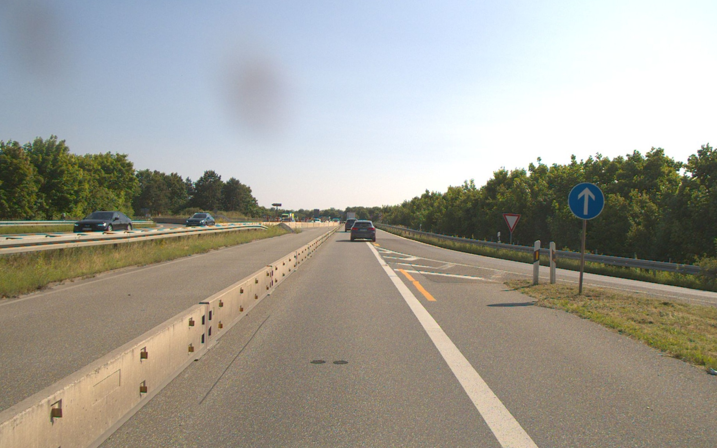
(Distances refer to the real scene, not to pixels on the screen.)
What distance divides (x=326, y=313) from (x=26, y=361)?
4563 mm

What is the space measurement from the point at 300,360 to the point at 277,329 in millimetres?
1936

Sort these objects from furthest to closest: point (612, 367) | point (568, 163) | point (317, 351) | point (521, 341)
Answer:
point (568, 163) > point (521, 341) > point (317, 351) > point (612, 367)

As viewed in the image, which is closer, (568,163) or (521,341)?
(521,341)

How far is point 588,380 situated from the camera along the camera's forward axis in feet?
19.8

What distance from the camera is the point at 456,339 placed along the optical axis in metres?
8.13

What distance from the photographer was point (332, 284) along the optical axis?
14669mm

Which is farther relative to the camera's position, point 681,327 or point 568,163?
point 568,163

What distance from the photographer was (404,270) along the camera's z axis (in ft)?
62.4

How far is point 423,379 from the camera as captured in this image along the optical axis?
610 centimetres

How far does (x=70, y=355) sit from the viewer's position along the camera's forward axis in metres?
6.95

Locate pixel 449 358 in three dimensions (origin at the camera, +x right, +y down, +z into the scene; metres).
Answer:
(1.01, 1.42, 6.97)

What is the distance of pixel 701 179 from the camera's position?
30319mm

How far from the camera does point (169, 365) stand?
5.73m

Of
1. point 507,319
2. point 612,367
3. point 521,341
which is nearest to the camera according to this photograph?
point 612,367

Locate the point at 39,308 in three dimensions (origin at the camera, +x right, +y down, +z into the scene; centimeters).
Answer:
(-525, 133, 1050)

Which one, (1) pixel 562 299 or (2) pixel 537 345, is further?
(1) pixel 562 299

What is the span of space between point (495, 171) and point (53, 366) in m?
48.5

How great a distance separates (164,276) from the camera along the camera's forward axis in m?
16.4

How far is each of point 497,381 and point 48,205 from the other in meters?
66.4

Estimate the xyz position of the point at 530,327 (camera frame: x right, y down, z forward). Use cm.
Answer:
(248, 142, 906)

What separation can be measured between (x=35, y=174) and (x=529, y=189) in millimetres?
41683

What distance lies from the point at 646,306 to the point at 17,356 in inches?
393
